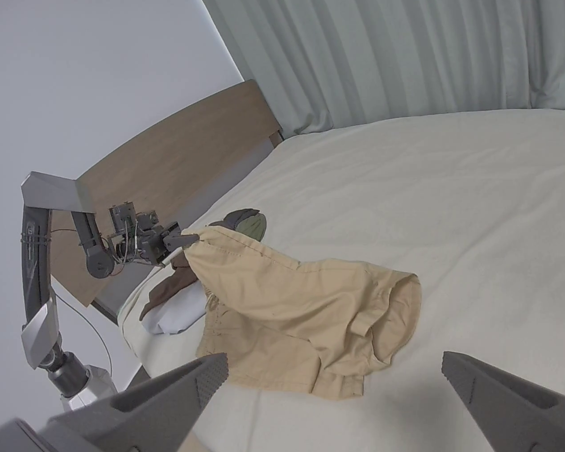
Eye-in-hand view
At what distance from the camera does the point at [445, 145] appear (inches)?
Around 26.0 inches.

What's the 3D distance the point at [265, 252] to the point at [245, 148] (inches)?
Around 43.5 inches.

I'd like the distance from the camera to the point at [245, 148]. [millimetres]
Around 1400 millimetres.

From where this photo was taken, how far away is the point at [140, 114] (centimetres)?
Around 103.4 centimetres.

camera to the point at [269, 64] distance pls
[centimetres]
Around 126.5 centimetres.

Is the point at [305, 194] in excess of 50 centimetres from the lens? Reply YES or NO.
YES.

